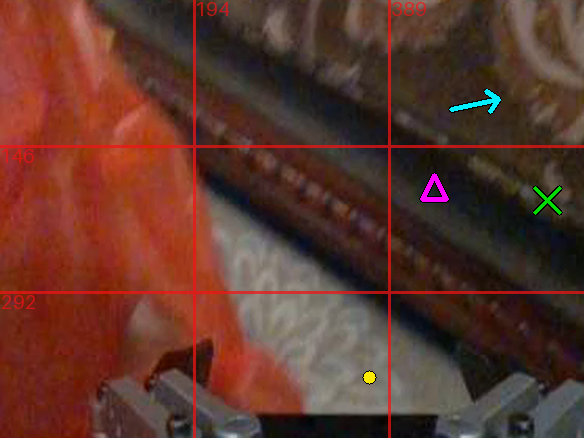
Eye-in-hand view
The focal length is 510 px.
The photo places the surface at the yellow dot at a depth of 68 cm.
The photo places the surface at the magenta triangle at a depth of 64 cm.
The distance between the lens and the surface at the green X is 51 cm.
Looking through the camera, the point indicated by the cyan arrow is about 50 cm away.
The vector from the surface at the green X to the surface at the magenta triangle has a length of 16 cm.
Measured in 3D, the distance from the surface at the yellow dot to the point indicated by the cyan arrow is 32 cm.
